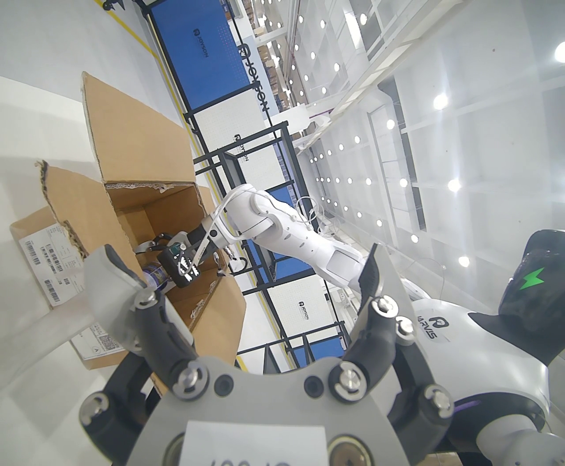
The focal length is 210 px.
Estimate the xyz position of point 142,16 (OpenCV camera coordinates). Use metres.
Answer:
(-1.693, -2.929, 2.522)

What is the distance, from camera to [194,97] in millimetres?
2879

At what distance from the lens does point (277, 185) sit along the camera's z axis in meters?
3.219

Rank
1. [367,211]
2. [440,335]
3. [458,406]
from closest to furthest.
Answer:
[458,406] < [440,335] < [367,211]

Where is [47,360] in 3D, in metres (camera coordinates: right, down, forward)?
(-0.288, 0.160, 0.246)

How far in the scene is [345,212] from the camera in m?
6.796

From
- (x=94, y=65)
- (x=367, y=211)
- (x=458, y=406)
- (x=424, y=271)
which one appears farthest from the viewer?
(x=367, y=211)

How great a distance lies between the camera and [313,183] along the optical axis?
6.566m

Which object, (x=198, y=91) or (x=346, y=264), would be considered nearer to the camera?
(x=346, y=264)

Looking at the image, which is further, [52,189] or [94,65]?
[94,65]

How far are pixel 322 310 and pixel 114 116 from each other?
12.954 feet

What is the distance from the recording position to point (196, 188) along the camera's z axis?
0.526 metres

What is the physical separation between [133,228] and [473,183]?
17.472 ft

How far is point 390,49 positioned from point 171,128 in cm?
496.3

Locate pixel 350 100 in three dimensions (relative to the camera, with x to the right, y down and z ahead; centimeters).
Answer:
(190.1, -323.2, 488.2)

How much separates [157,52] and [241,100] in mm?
1280

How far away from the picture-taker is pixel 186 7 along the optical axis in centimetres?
256.9

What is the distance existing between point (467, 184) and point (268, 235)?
515.4cm

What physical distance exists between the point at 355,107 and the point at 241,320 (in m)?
6.297

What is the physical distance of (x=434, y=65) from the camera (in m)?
3.603

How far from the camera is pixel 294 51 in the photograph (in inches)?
213.50

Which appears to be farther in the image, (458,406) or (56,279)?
(458,406)

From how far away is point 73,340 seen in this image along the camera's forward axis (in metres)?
0.283
